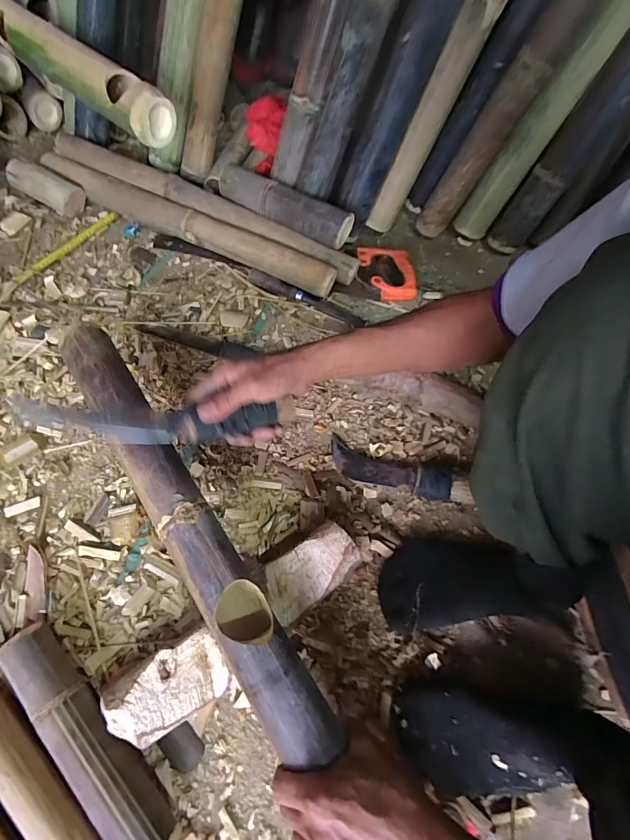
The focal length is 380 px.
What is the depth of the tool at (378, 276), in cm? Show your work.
Edges: (360, 268), (414, 268)
Actual span parallel to the image plane ≈ 10.4 cm
Span in the image = 414 - 360 = 54 px
Distance = focal length × actual span / span in the image = 380 × 10.4 / 54 = 73.2 cm
